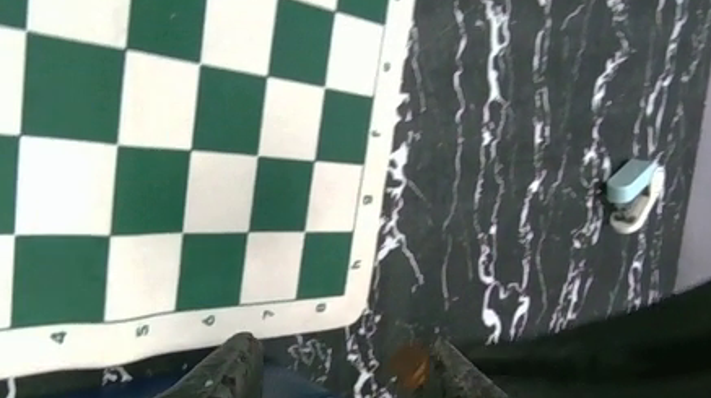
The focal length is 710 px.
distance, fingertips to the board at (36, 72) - 17.5 cm
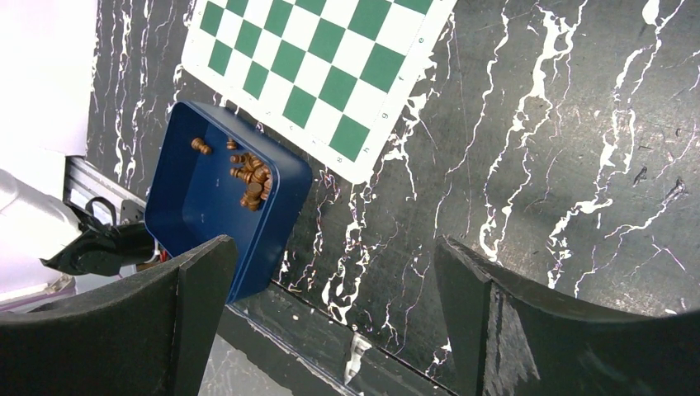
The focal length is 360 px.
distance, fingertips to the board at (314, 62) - 28.4 cm
